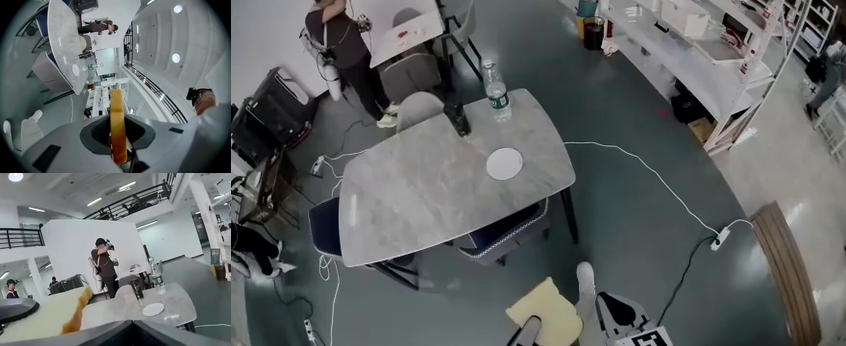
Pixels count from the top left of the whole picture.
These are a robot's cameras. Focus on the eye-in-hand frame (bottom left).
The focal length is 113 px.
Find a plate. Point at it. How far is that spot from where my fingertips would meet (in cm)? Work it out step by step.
Where the fingertips would meet: pixel (124, 320), depth ≈ 10.7 cm
Plate: pixel (152, 310), depth ≈ 72.7 cm
Ahead = object depth - fingertip depth = 72.7 - 10.7 = 62.0 cm
Right of the fingertips ≈ 14.6 cm
Down from the fingertips ≈ 23.7 cm
Total distance = √(ahead² + right² + down²) = √(62.0² + 14.6² + 23.7²) = 68.0 cm
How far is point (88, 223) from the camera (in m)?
3.68
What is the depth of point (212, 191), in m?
2.85
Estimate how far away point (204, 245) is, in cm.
504.2
